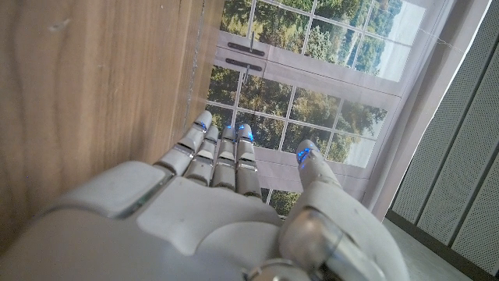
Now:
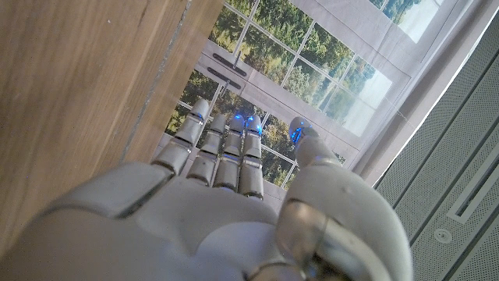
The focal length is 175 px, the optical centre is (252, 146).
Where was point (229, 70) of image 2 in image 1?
[247, 55]
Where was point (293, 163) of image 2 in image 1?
[332, 131]
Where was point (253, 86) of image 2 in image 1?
[274, 63]
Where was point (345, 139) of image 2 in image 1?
[383, 89]
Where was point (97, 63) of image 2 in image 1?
[158, 55]
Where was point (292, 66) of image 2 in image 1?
[309, 29]
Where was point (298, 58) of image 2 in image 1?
[313, 18]
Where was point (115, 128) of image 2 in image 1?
[172, 129]
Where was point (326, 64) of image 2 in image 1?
[345, 14]
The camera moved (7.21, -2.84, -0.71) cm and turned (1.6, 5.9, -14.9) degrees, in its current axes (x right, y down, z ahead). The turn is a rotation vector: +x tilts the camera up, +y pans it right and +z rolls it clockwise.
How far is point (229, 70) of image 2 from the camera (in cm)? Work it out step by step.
Match in image 1: (247, 55)
Lens distortion: small, but non-square pixels can throw off triangulation
Estimated depth ≈ 59.8 cm
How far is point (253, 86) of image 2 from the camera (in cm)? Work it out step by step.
Match in image 1: (274, 63)
Lens distortion: small, but non-square pixels can throw off triangulation
Estimated depth ≈ 62.1 cm
